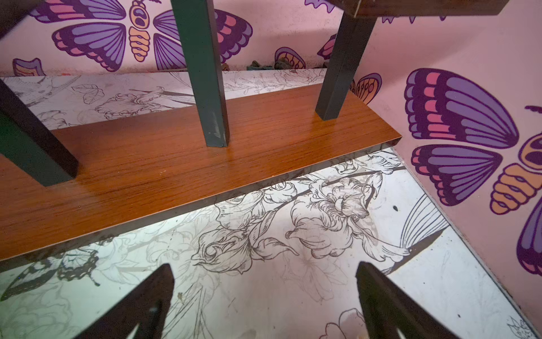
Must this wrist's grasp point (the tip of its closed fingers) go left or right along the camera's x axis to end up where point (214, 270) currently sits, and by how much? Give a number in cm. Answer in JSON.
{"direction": "left", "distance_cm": 4.4}

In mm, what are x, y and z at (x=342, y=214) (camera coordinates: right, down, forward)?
(81, 47, 201)

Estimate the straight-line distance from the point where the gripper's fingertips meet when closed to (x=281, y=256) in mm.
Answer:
83

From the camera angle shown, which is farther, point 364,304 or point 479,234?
point 479,234

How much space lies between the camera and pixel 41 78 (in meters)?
0.32

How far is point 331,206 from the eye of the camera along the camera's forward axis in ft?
0.68

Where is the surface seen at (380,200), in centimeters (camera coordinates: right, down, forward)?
(13.0, 3.6, 21.4)

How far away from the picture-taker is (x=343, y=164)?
0.802 feet

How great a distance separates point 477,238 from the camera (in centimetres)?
22.7

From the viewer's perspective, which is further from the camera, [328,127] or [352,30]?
[328,127]

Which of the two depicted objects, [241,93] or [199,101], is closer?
[199,101]

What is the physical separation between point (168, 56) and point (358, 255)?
0.44 metres

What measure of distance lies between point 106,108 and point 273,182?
27.5 cm

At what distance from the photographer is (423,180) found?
28.6 cm

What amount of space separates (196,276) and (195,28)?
7.19 inches

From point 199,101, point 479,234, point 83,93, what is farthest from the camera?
point 83,93

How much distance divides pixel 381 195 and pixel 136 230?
0.26 metres

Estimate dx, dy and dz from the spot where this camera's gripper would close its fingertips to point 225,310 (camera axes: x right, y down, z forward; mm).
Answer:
(-32, 53, 51)

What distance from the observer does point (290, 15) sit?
0.37 m

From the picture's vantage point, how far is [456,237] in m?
0.19

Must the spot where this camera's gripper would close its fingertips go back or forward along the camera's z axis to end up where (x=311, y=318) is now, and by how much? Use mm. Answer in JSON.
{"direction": "forward", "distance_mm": 51}

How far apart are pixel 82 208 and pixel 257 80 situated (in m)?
0.30

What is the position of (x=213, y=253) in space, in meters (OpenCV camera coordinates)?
(-0.047, 0.073, 0.171)

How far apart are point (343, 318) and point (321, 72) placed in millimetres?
386

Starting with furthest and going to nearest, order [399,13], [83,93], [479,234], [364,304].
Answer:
[83,93]
[479,234]
[399,13]
[364,304]

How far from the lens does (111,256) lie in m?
0.17

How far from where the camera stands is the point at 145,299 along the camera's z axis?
75 millimetres
